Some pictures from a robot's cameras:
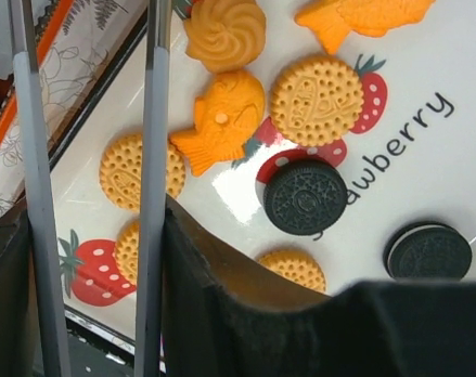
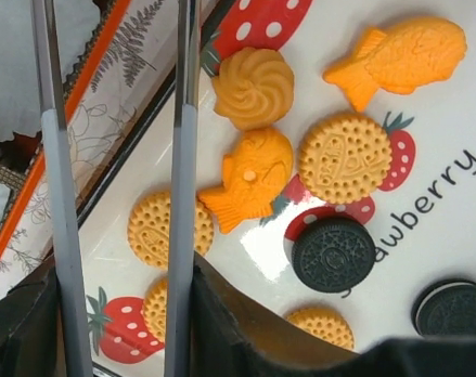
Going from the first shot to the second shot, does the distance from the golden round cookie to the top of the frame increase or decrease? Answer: increase
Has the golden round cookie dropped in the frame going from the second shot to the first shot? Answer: no
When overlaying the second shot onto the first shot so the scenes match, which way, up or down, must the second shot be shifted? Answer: up
